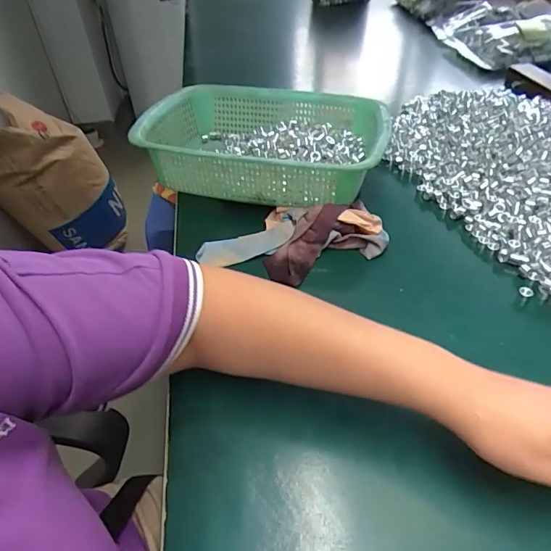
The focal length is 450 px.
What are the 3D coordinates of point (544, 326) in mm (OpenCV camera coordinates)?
(245, 47, 409)

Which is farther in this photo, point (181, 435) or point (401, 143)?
point (401, 143)

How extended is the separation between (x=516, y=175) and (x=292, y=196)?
26.0cm

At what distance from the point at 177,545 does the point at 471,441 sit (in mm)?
191

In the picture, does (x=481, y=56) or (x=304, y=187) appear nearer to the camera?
(x=304, y=187)

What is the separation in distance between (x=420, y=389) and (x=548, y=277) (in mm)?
245

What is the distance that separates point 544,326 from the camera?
1.344ft

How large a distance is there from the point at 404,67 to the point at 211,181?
120.4 centimetres

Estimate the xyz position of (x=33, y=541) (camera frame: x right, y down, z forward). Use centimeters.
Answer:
(-12.3, 13.5, 22.8)

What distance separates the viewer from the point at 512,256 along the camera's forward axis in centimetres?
46.4

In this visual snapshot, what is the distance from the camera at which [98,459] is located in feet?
1.651

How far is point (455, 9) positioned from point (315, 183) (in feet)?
3.022

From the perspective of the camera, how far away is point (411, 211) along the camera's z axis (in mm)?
560

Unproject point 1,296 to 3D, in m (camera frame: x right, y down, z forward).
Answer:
(-0.140, 0.011, 0.229)

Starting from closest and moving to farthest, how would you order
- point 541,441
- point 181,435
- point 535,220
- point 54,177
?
point 541,441 → point 181,435 → point 535,220 → point 54,177

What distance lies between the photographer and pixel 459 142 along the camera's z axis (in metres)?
0.599

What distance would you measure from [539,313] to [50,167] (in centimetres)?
143.6

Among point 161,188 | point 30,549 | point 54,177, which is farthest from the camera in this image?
point 54,177

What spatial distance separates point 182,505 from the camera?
0.968 ft

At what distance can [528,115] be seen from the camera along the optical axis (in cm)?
57.3

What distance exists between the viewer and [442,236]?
0.516 metres

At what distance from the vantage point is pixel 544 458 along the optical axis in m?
0.256
